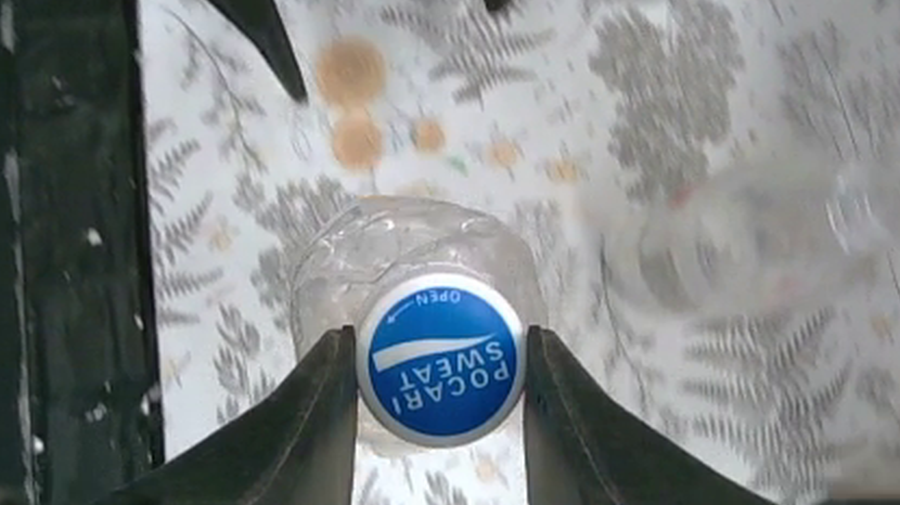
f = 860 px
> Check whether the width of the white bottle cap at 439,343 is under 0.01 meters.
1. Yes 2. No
2. No
